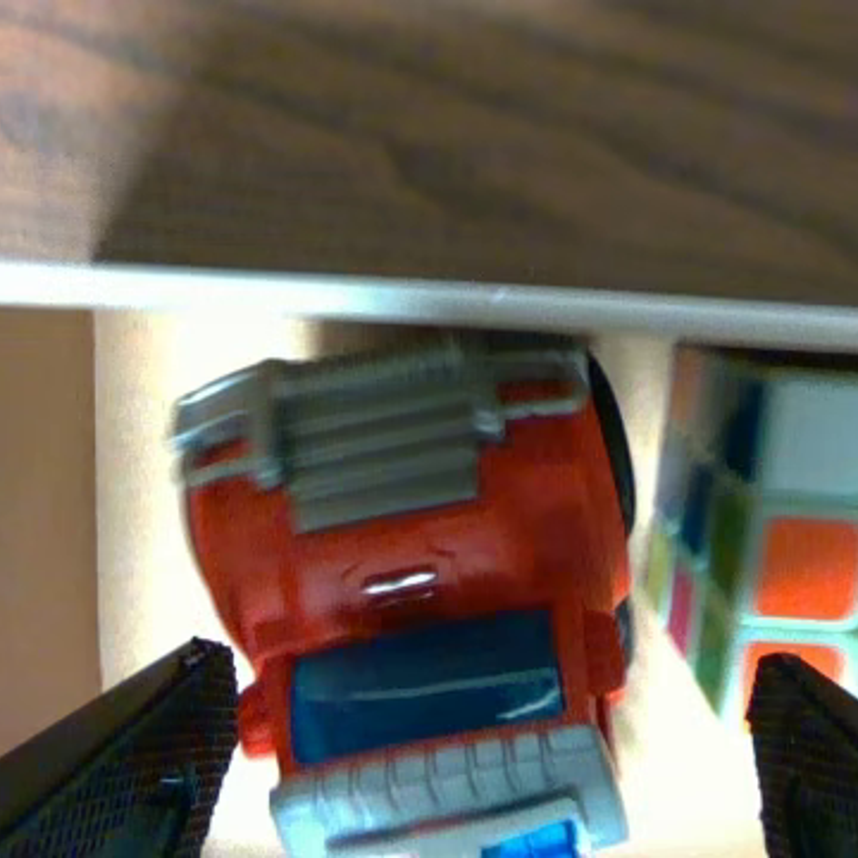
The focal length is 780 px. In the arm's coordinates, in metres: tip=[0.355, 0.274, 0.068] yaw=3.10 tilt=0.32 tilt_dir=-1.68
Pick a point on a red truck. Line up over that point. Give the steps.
Red truck: pixel (413, 573)
Going straight down, the gripper lands at: (487, 709)
Gap right in the picture ≈ -0.010 m
Gap up in the picture ≈ 0.017 m
Picture right, in the arm's axes = (cos(yaw), sin(yaw)) = (cos(3.10), sin(3.10)) = (-0.999, 0.042)
Picture up, in the arm's axes = (-sin(yaw), cos(yaw)) = (-0.042, -0.999)
Move = gap right · picture right + gap up · picture up = -0.010 · (-0.999, 0.042) + 0.017 · (-0.042, -0.999) = (0.009, -0.017) m
Goal = tip + move = (0.355, 0.274) + (0.009, -0.017) = (0.364, 0.257) m
Length of the move = √(0.009² + (-0.017)²) = 0.019 m
Lined up before the move (within 0.02 m)? 0.019 < 0.02, so yes
